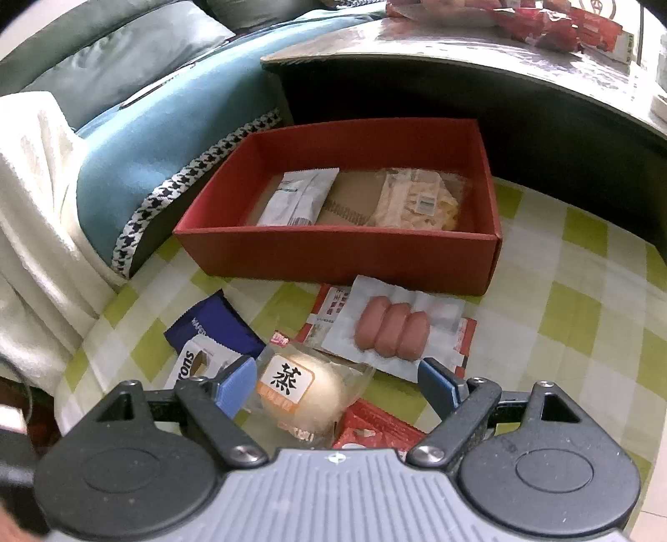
Input: What's the as-the-crow-flies distance from the spot at <250, 415> to the spot at <191, 220>?
Options: 19.2cm | 10.7cm | 34.4cm
Output: 19.2cm
Input: For the spot at <191, 220> and the spot at <548, 322>, whose distance to the camera is larger?
Options: the spot at <191, 220> | the spot at <548, 322>
Output: the spot at <191, 220>
Input: how far away is the spot at <160, 244> from the camera in this shot
Options: 35.6cm | 53.9cm | 23.6cm | 81.5cm
Output: 35.6cm
Input: I need to know if the spot at <266, 204> is closer than 80cm to the camera.
Options: Yes | No
Output: Yes
